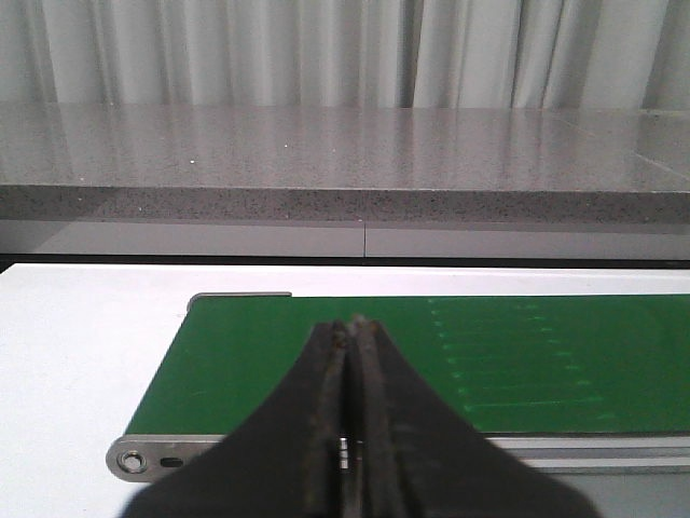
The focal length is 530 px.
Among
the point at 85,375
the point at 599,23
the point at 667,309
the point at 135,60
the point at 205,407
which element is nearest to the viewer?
the point at 205,407

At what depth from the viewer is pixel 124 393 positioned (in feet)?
1.354

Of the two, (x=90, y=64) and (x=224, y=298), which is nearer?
(x=224, y=298)

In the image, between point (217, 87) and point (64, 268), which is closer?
point (64, 268)

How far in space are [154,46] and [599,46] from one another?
94.2 centimetres

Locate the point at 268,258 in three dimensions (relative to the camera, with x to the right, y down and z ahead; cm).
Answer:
(-9.3, 2.8, 63.8)

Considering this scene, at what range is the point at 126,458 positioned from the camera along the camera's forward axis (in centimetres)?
27.1

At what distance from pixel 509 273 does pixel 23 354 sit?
494 mm

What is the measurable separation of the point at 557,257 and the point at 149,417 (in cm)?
50.1

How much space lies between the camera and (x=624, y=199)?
0.584m

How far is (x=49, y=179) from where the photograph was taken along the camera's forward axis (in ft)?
1.999

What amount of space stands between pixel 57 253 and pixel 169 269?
14.3cm

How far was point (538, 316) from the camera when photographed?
0.388m

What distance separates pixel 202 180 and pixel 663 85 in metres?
1.092

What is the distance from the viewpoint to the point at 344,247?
629 mm

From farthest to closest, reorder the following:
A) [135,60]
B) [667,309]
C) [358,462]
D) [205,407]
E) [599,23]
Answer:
[599,23] > [135,60] > [667,309] > [205,407] > [358,462]

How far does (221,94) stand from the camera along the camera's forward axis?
1103mm

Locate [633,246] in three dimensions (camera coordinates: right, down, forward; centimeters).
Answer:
(33.6, 1.3, 62.3)

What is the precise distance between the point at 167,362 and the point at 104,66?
2.958ft

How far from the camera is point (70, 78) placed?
3.405ft

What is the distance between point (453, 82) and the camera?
117.1 centimetres

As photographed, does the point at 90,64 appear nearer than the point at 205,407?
No

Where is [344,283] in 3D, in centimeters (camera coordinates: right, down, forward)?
(-0.2, 5.3, 58.5)
